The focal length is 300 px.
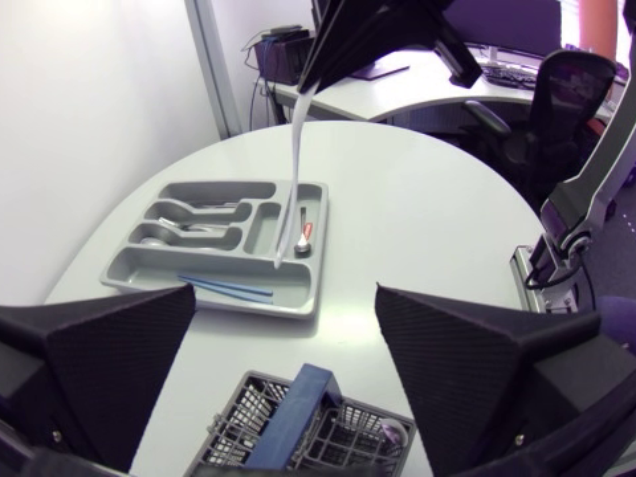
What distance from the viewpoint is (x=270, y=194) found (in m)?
0.57

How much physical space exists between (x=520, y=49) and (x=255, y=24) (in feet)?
5.08

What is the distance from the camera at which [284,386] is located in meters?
0.23

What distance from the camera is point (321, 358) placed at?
1.179ft

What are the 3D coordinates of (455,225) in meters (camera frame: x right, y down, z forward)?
(0.246, -0.019, 0.498)

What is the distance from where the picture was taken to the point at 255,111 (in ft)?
4.45

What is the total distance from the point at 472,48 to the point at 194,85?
182.6 cm

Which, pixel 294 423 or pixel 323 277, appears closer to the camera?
pixel 294 423

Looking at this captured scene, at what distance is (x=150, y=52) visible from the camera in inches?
27.77

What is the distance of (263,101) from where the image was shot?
1423mm

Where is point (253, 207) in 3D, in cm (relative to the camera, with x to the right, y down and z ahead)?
(-11.2, -5.4, 51.3)

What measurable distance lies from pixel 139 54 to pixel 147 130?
0.814ft

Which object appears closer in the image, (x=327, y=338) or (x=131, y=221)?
(x=327, y=338)

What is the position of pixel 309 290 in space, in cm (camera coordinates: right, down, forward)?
(-1.2, 7.6, 43.4)

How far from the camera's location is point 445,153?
67.1cm

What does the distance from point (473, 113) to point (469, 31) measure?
766 mm

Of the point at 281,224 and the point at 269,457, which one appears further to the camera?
the point at 281,224

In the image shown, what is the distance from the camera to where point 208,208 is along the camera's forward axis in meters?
0.56

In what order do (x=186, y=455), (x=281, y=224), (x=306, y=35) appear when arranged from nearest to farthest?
1. (x=186, y=455)
2. (x=281, y=224)
3. (x=306, y=35)

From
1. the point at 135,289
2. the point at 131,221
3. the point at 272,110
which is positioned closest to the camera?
the point at 135,289

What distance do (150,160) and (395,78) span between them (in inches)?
40.41

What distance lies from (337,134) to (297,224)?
36.5 cm

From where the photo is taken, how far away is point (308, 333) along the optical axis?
0.39 metres
